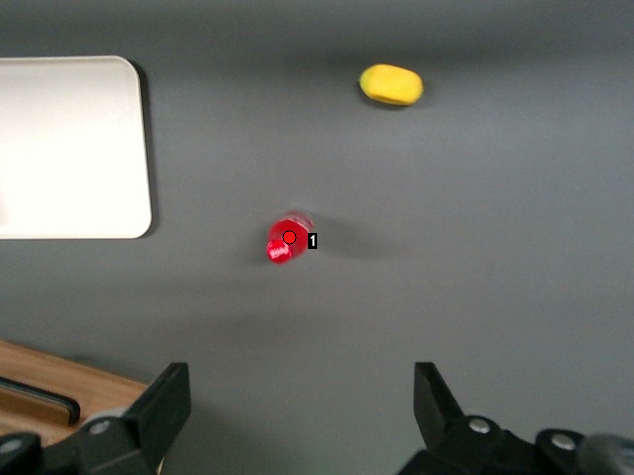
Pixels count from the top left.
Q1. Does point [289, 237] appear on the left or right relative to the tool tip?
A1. Left

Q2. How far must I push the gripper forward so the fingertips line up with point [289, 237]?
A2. 10.7 in

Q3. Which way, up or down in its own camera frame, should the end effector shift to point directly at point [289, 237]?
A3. Up

